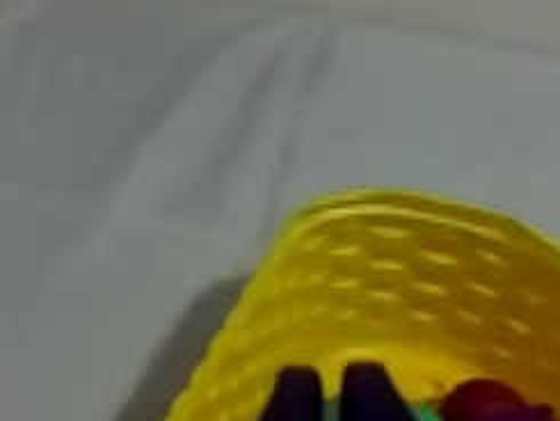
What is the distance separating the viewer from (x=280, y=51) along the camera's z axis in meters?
0.638

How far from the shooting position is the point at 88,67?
2.061 feet

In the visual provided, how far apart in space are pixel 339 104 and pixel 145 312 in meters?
0.206

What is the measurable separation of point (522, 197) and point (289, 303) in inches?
8.14

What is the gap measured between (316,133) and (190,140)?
83 mm

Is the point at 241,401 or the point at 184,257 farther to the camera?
the point at 184,257

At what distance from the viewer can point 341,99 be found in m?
0.607

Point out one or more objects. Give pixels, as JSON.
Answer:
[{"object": "basket", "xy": [227, 410]}]

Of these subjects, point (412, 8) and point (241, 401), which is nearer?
point (241, 401)

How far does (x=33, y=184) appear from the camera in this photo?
556 mm

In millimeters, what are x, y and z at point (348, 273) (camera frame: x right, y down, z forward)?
(34, 31, 441)

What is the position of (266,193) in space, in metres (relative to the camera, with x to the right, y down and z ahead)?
(-0.009, -0.011, 0.553)

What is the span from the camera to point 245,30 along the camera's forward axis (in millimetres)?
654

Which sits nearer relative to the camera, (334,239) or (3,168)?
(334,239)

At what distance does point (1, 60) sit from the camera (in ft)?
2.072

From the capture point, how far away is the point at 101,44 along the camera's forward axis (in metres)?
0.644

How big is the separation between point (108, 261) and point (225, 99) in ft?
0.497

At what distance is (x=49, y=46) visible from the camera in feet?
2.111
